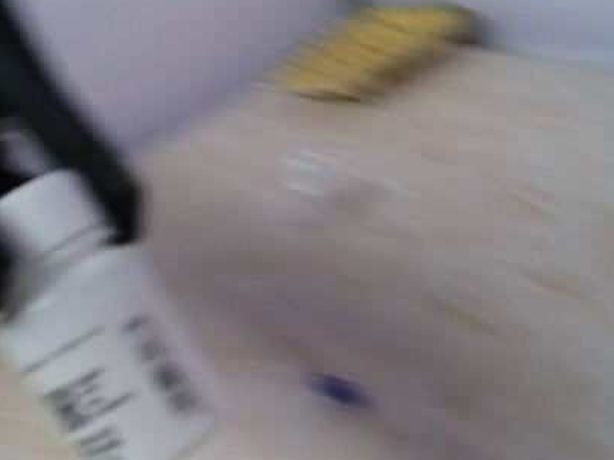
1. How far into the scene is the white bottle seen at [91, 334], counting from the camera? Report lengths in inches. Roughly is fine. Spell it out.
Five inches
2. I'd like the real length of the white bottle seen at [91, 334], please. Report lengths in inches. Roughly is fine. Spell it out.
Two inches
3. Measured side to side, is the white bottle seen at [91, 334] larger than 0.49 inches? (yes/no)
Yes
